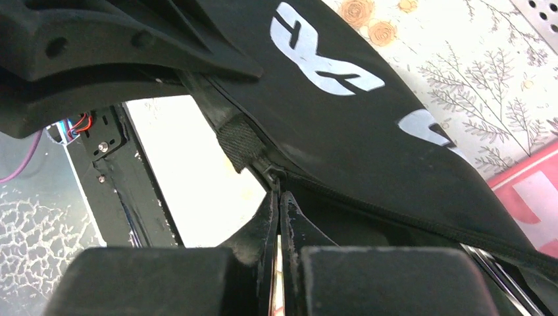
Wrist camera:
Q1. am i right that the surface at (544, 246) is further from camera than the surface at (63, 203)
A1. no

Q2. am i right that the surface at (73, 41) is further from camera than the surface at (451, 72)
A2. no

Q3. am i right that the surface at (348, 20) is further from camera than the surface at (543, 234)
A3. yes

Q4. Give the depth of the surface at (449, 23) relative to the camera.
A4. 298mm

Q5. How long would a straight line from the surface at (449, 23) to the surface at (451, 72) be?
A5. 52mm

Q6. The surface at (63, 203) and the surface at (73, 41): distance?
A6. 475mm

